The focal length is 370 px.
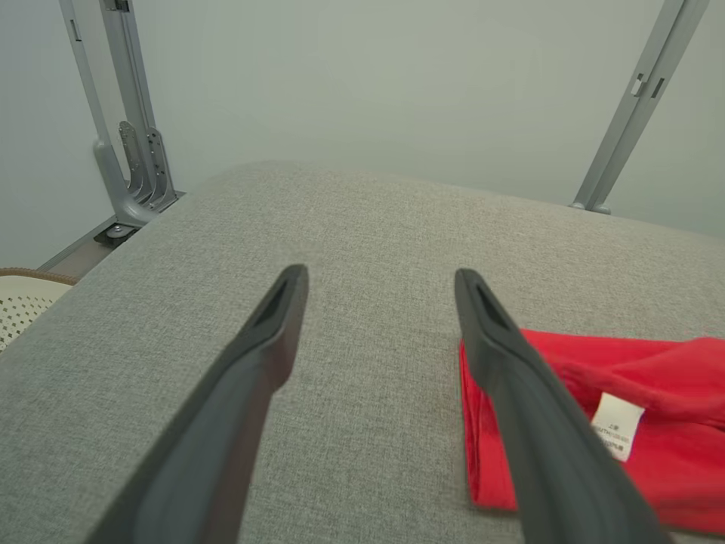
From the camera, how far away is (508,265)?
32.7 cm

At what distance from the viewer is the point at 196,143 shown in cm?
81.4

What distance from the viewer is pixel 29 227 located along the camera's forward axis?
61.0 centimetres

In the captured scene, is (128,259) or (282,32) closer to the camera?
(128,259)

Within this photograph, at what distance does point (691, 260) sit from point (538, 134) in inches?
16.02

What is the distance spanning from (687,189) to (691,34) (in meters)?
0.285

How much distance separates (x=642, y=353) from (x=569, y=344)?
0.049 meters

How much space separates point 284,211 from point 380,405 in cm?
22.7

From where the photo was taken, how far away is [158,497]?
0.175 feet

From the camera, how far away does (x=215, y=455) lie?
0.060 m

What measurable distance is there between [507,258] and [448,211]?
9.2 centimetres

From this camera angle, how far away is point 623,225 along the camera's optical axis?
429 millimetres

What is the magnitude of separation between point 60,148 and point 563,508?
84.0 cm

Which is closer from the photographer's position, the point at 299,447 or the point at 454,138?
the point at 299,447

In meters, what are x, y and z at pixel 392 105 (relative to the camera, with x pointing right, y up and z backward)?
(0.058, 0.323, -0.702)

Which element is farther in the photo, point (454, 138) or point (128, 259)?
point (454, 138)

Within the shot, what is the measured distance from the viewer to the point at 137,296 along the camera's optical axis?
0.904ft

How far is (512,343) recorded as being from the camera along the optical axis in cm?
7.8

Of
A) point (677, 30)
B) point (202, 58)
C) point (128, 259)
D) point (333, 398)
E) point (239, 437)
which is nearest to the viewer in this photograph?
point (239, 437)

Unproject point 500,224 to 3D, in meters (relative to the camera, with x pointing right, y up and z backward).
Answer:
(0.147, 0.051, -0.389)

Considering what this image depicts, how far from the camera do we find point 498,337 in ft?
0.261

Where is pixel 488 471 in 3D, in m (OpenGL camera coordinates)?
(0.066, -0.104, -0.191)

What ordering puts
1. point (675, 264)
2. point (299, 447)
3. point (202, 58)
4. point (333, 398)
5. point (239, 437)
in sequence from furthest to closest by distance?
point (202, 58), point (675, 264), point (333, 398), point (299, 447), point (239, 437)
